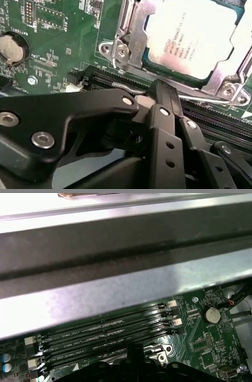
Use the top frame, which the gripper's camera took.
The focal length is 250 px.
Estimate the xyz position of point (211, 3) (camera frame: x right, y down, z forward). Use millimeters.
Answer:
(44, -47, 127)

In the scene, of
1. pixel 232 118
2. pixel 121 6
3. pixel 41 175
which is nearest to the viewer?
pixel 41 175

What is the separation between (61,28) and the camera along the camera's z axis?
0.170 meters

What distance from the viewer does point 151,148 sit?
0.282 ft

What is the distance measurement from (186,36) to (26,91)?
0.452 ft

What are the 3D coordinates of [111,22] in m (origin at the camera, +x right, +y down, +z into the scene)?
(-0.009, -0.044, 0.157)

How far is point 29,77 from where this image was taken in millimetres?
199

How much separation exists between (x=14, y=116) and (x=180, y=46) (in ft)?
0.324

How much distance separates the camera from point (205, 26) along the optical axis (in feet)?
0.438

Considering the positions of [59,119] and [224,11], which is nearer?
[59,119]

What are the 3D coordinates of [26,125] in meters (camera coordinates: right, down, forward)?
(-0.029, 0.009, 0.075)

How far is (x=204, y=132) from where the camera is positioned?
6.86 inches

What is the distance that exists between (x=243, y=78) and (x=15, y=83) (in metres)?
0.172

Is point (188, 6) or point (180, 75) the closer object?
point (188, 6)

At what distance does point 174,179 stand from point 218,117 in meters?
0.105

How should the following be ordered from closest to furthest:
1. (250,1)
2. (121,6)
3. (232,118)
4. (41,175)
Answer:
(41,175) → (250,1) → (121,6) → (232,118)

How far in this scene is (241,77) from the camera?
145mm

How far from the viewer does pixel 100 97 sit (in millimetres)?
107

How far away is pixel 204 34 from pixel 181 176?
0.287 feet

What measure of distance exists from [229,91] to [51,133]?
0.116 metres

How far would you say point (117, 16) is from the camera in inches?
6.04

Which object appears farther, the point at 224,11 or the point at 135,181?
the point at 224,11

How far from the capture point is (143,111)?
11.9 centimetres
